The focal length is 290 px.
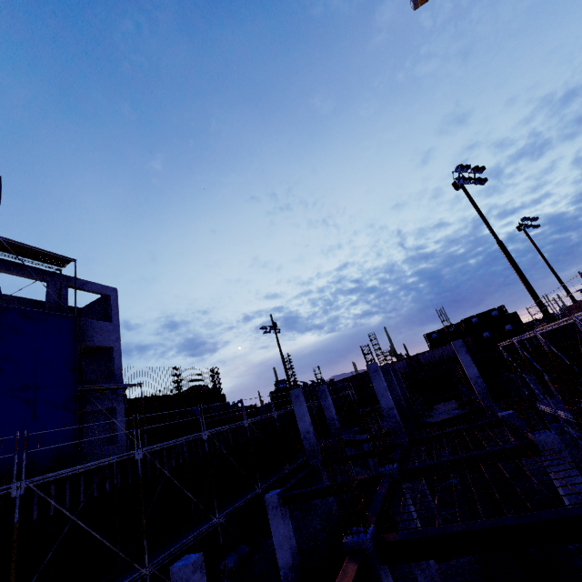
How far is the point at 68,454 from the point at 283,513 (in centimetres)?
1064

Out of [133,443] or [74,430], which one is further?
[133,443]

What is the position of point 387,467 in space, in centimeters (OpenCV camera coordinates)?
(354, 646, 1062)

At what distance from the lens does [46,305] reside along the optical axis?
17625 mm

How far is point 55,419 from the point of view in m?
14.0

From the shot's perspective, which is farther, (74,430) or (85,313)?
(85,313)

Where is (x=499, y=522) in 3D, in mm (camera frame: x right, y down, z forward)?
(3897, 4321, 5434)

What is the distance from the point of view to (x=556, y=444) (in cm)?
878

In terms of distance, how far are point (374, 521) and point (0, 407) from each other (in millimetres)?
15516

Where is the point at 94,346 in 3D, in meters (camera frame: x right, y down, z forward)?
(-13.01, 3.70, 19.23)

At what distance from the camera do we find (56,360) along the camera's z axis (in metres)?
15.1

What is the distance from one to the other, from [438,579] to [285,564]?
5381 mm

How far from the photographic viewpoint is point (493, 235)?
63.4 ft

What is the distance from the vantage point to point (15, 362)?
1362cm

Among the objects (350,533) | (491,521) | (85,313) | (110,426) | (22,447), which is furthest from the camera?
(85,313)

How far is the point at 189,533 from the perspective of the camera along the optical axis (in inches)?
522

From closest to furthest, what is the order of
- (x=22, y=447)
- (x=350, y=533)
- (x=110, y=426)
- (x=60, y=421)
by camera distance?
(x=350, y=533) → (x=22, y=447) → (x=60, y=421) → (x=110, y=426)

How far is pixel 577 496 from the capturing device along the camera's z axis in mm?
8344

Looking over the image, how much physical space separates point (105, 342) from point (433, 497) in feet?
77.7

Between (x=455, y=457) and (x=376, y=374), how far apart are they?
632 cm

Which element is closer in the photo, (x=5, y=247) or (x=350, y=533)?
(x=350, y=533)

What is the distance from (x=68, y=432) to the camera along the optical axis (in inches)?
564

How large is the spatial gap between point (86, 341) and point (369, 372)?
17733mm
